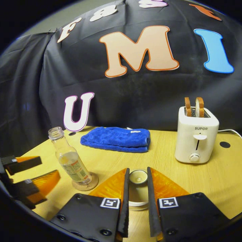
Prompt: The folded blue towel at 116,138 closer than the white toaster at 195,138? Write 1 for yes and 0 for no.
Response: 0

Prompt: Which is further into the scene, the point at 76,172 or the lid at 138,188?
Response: The point at 76,172.

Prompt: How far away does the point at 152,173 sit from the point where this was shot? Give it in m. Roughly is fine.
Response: Looks like 0.12 metres.

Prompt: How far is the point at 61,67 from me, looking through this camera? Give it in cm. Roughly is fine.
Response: Somewhere near 59 centimetres.

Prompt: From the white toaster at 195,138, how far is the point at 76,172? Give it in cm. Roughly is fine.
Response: Looks like 32 centimetres.

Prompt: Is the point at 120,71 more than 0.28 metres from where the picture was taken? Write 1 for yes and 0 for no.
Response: 1

